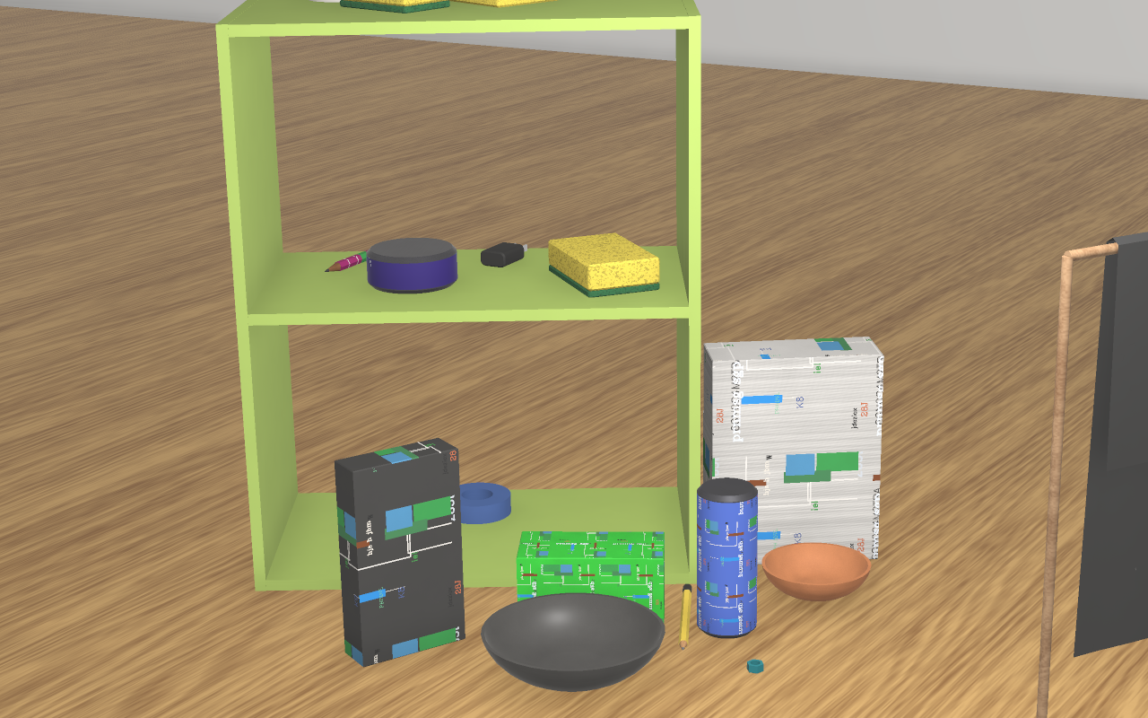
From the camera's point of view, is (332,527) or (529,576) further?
(332,527)

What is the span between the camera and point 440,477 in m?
1.710

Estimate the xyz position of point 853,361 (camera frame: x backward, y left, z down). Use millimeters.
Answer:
(-1860, -260, 2)

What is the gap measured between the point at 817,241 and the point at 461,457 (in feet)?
3.580

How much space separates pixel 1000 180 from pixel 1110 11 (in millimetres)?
957

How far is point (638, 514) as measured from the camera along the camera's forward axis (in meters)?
2.014

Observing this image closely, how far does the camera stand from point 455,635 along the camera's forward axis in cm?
175.8

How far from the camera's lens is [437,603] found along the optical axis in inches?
68.49

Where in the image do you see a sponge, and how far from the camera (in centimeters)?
(604, 265), 182.4 centimeters

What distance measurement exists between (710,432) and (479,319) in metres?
0.252

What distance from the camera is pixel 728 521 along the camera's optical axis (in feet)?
5.643

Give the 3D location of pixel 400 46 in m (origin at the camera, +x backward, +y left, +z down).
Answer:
(-5.273, 0.458, -0.825)

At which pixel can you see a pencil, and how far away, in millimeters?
(685, 616), 1785 millimeters

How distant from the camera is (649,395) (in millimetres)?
2416

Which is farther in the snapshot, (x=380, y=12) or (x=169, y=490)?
(x=169, y=490)

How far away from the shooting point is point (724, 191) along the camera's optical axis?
3.500m

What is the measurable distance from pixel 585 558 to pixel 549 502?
0.301 m

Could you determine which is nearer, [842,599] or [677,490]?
[842,599]

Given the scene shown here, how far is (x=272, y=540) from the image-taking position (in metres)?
1.914
